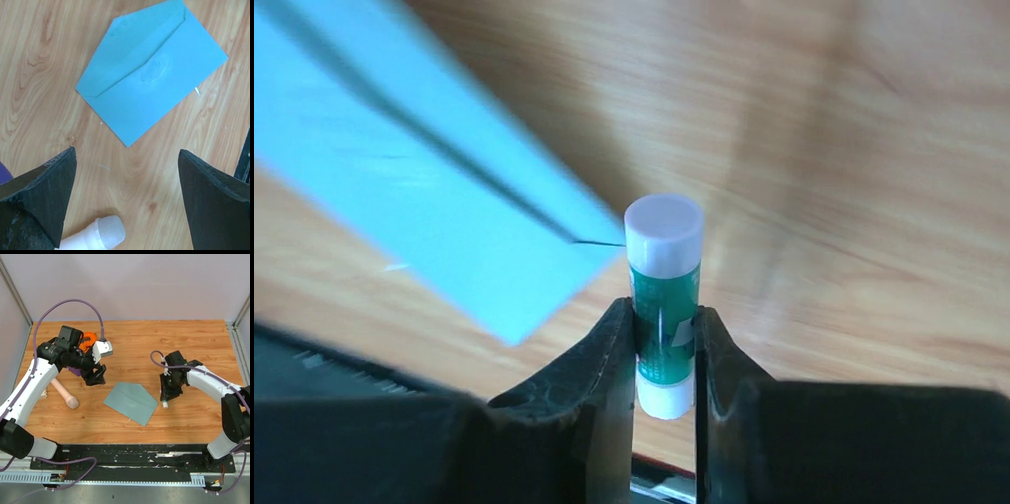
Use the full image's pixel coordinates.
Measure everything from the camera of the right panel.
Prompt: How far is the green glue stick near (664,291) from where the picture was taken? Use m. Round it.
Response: 0.12 meters

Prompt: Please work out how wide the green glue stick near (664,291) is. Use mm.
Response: 17 millimeters

